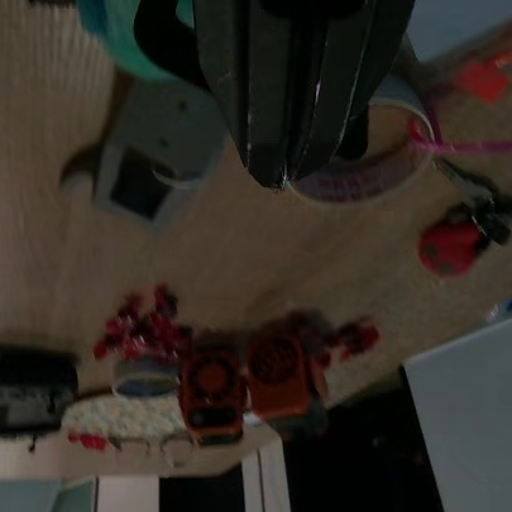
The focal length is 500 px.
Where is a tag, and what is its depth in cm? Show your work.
Position in the image: (482, 79)
Endpoints: (475, 94), (490, 62)
Size in the image = √((490 - 475)² + (94 - 62)²) = 35 px
Actual size ≈ 1.9 cm
Distance = focal length · actual size / size in the image = 500 · 1.9 / 35 = 27.1 cm
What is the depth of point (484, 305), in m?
0.550
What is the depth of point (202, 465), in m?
1.038
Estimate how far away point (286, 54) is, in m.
0.070
